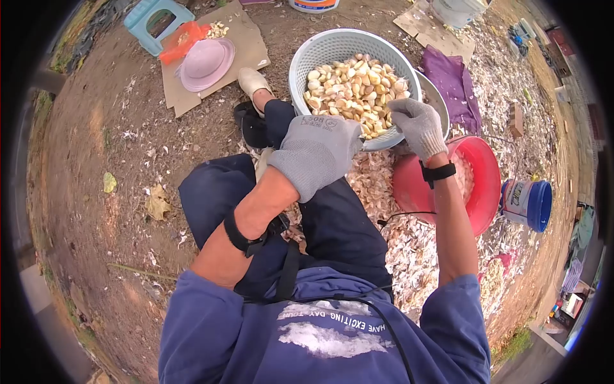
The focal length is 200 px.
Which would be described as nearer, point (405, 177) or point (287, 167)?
point (287, 167)

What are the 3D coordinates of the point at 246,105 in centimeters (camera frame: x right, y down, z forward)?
(-26.3, -36.7, 71.1)

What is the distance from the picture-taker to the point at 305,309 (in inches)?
10.15

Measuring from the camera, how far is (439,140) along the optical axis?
27.6 centimetres

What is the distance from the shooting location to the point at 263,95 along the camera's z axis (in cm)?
63.9

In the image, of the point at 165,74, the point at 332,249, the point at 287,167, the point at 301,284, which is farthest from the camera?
the point at 165,74

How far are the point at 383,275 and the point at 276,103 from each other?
1.976 ft

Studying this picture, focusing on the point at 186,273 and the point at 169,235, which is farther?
the point at 169,235

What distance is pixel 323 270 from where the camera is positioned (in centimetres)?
40.4

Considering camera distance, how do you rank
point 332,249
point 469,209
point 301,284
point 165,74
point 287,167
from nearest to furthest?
1. point 287,167
2. point 301,284
3. point 332,249
4. point 469,209
5. point 165,74

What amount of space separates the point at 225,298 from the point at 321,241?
0.241 metres

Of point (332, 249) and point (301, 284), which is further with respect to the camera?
point (332, 249)

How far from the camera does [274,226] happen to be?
0.987 ft

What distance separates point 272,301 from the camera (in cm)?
37.1

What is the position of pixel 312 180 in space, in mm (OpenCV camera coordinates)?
(2, -17, 219)

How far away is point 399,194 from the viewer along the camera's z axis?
73.1cm

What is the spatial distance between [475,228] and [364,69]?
0.616 metres

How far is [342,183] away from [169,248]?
0.926 meters

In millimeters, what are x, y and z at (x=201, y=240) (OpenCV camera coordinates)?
(-189, 76, 298)

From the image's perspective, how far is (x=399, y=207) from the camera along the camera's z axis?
0.774m

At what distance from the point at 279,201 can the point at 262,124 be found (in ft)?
1.868

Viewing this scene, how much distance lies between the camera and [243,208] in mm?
245

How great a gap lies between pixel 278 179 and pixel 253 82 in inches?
24.32
